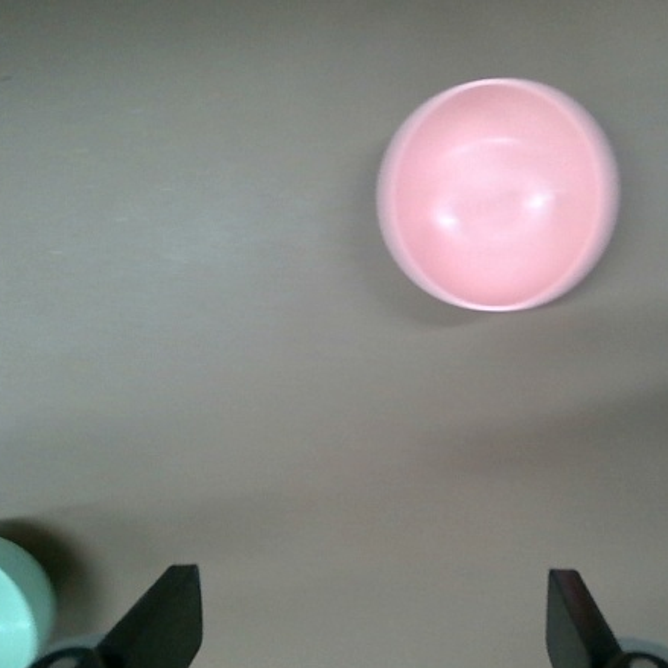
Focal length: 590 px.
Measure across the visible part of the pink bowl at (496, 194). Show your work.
Physical size: about 13.8 cm
Edges: (497, 78), (497, 311)
Size in pixels = 311 - 78 = 233 px
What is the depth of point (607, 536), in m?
0.441
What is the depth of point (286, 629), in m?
0.474
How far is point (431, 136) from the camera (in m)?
0.364
